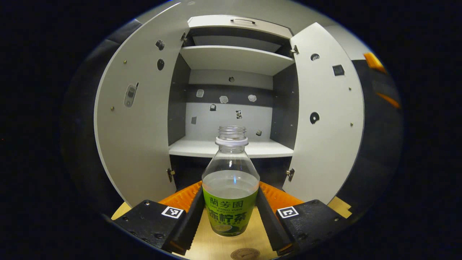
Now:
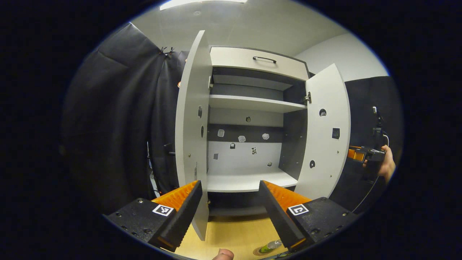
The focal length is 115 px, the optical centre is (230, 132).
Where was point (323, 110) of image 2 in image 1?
[315, 54]
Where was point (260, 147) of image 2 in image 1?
[246, 110]
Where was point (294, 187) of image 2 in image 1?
[290, 158]
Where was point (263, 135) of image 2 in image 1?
[249, 97]
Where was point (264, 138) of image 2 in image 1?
[251, 100]
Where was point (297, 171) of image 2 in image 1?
[293, 137]
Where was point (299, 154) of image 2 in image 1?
[293, 113]
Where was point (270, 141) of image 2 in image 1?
[258, 104]
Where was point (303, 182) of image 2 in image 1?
[303, 149]
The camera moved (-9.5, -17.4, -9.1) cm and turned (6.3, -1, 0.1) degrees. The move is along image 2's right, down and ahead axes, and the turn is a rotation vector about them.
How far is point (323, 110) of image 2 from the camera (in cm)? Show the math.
In image 1: (315, 54)
Lens distortion: too large to triangulate
Estimated depth ≈ 34.7 cm
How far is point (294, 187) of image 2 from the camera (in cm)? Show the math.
In image 1: (290, 158)
Lens distortion: too large to triangulate
Estimated depth ≈ 47.7 cm
